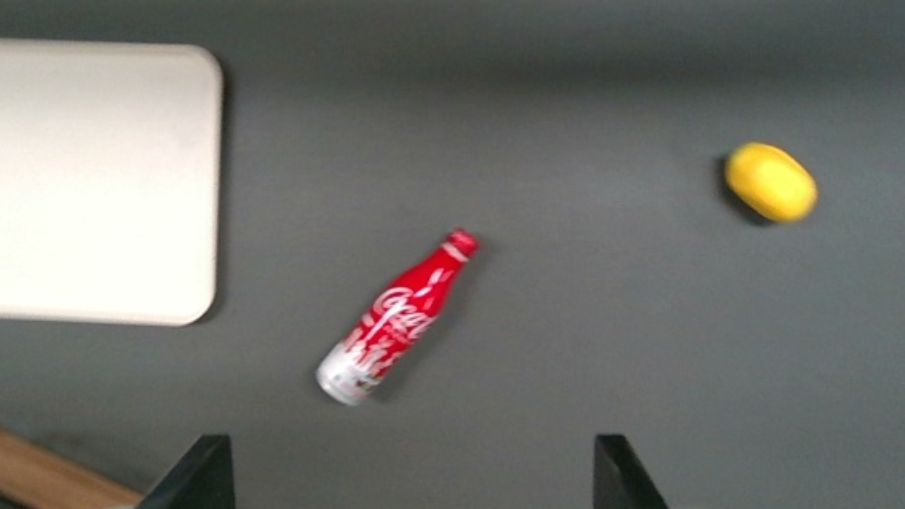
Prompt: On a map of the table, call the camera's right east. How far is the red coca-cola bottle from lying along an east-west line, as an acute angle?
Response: Approximately 48°

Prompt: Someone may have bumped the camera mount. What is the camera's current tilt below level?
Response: Approximately 86°

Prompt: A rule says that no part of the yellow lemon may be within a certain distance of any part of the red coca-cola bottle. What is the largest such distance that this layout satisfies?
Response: Approximately 23.3 centimeters

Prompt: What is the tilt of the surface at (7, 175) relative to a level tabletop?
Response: Approximately 1°

